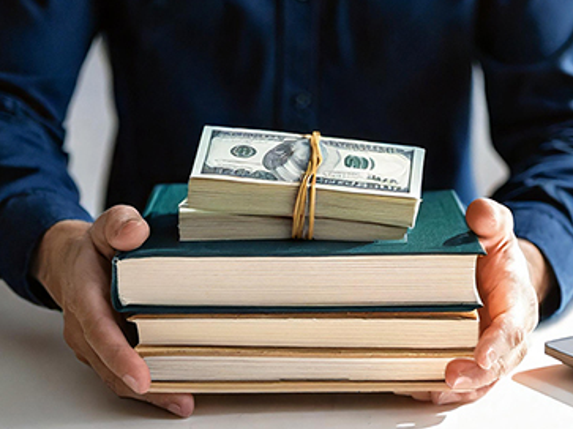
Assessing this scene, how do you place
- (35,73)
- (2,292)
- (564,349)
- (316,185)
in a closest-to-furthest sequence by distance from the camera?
(316,185), (564,349), (35,73), (2,292)

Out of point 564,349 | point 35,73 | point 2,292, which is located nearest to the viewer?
point 564,349

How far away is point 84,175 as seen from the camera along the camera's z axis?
2.19 metres

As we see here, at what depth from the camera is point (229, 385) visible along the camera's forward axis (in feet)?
2.97

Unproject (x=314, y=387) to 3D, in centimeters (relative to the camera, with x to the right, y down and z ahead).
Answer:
(3, 16, 91)

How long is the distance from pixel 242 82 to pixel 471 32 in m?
0.40

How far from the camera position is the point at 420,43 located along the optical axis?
5.30ft

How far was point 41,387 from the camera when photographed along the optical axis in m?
1.01

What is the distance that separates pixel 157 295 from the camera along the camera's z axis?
33.9 inches

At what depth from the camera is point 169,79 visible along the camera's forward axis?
1.65 m

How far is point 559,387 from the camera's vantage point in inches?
38.1

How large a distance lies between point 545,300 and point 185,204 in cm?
50

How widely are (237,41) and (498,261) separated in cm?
79

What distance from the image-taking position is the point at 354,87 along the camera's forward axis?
5.40ft

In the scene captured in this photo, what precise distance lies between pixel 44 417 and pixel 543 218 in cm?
64

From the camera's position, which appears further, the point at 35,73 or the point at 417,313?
the point at 35,73

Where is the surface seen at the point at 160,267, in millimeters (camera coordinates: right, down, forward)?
(-112, 47, 849)

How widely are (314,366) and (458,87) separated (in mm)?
874

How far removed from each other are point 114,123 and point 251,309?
137 centimetres

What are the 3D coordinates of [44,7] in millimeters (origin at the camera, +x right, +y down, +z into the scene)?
(-394, -339, 1564)

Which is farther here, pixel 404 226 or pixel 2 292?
pixel 2 292

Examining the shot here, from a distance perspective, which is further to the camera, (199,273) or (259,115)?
(259,115)

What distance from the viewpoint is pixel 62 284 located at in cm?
103
